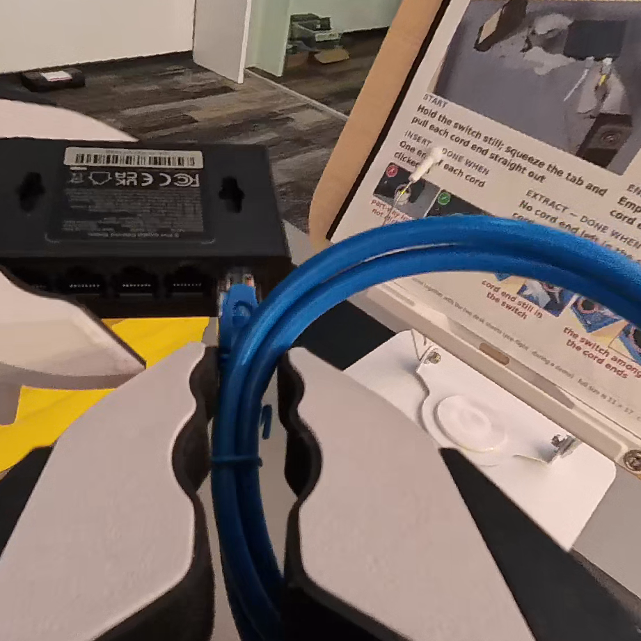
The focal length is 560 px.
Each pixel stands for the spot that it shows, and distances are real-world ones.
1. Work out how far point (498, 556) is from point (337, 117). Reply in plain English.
3.379 metres or so.
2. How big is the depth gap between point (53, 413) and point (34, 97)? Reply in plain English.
Point (53, 413) is farther by 0.182 metres.
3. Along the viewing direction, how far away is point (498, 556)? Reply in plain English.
About 0.076 metres.
